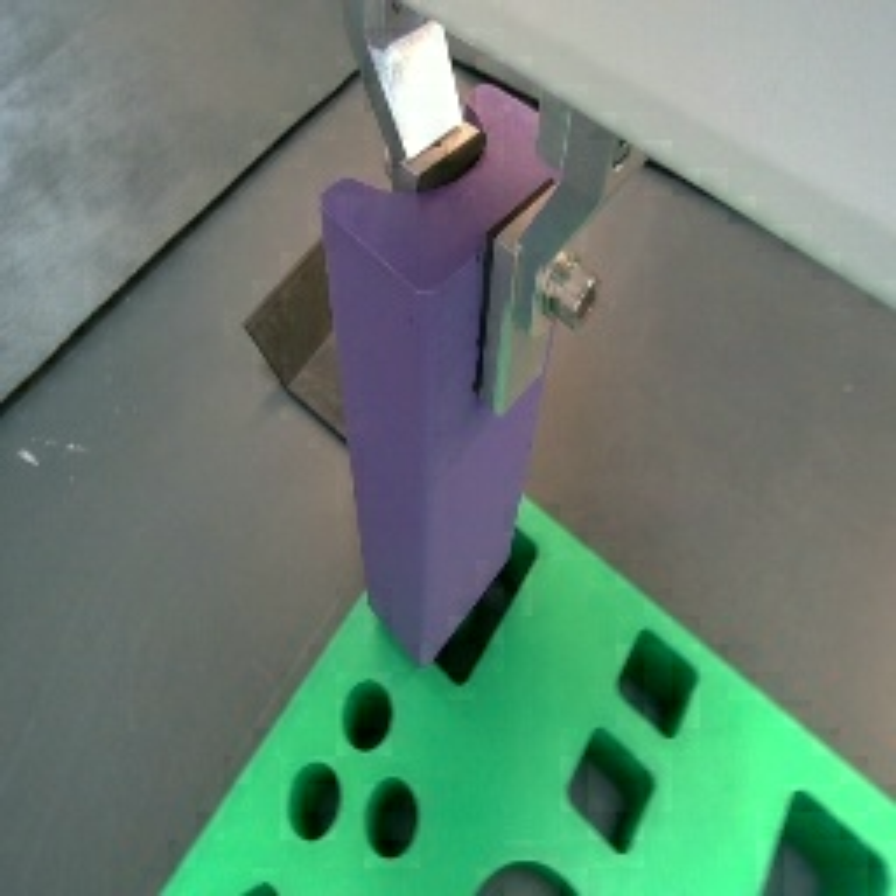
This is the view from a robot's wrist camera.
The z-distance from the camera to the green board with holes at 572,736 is 22.1 centimeters.
